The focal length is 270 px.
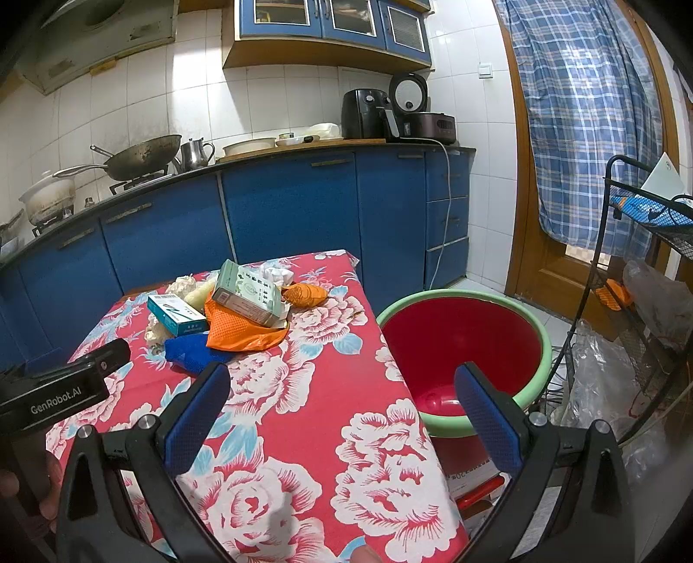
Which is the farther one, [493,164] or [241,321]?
[493,164]

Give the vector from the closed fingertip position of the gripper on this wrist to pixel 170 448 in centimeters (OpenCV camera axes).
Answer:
(-5.3, 1.1, -7.4)

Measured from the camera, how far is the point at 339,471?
163 mm

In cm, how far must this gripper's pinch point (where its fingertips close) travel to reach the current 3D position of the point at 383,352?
15.6

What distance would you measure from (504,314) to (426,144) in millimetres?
926

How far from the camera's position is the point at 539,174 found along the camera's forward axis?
914 mm

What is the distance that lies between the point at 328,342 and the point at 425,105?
1.53m

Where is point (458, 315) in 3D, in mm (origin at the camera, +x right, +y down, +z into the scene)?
(190, 48, 415)

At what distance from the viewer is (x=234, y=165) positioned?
66.1cm

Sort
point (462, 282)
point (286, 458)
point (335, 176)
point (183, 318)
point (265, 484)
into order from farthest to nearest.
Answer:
point (462, 282), point (335, 176), point (183, 318), point (286, 458), point (265, 484)

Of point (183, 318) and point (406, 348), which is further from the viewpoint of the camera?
point (406, 348)

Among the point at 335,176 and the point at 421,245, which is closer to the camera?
the point at 335,176

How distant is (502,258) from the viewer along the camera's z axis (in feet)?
4.22

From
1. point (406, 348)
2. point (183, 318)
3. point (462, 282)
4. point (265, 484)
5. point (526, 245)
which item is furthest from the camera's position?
point (462, 282)

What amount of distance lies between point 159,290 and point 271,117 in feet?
3.38

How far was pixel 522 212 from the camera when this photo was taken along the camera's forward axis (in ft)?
3.54

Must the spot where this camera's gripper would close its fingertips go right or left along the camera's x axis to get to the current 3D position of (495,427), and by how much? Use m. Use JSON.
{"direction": "right", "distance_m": 0.050}

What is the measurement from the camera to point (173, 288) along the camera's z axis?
1.294ft

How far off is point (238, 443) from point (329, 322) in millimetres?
188

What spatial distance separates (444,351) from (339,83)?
4.830 ft

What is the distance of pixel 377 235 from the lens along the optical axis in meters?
1.04

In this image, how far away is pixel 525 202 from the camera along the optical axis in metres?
1.04

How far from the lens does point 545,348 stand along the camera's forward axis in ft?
0.79

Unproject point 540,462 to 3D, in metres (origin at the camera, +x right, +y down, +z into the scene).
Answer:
(0.052, 0.047, 0.044)

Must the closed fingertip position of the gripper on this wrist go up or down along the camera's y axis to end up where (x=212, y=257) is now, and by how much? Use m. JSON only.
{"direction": "up", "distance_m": 0.126}

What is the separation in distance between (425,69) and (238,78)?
3.512 ft

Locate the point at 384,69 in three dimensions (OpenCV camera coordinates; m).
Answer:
(0.240, -1.322, 1.206)
